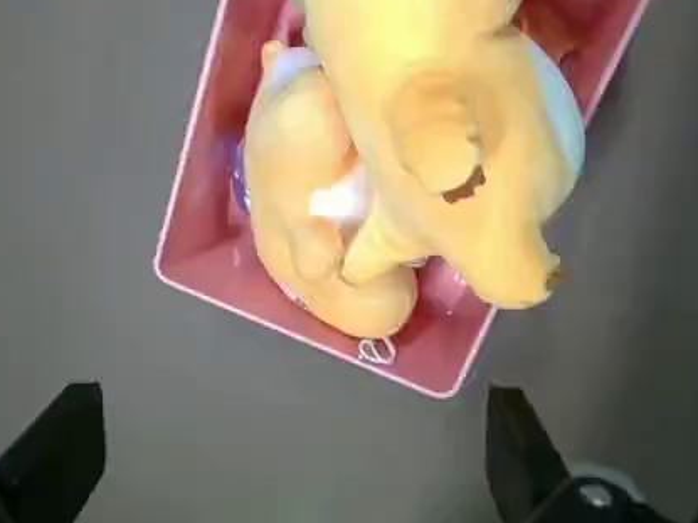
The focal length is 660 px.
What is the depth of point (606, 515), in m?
0.091
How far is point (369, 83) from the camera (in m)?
0.334
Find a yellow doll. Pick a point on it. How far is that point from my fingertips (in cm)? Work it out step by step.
Where the fingertips would meet: pixel (299, 396), depth ≈ 15.6 cm
Yellow doll: pixel (460, 115), depth ≈ 29.6 cm
Forward = object depth − fingertip depth = 29.6 − 15.6 = 14.0 cm
Right of the fingertips ≈ 6.5 cm
Down from the fingertips ≈ -8.2 cm
Distance = √(forward² + right² + down²) = √(14.0² + 6.5² + (-8.2)²) = 17.5 cm
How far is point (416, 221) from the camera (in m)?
0.345
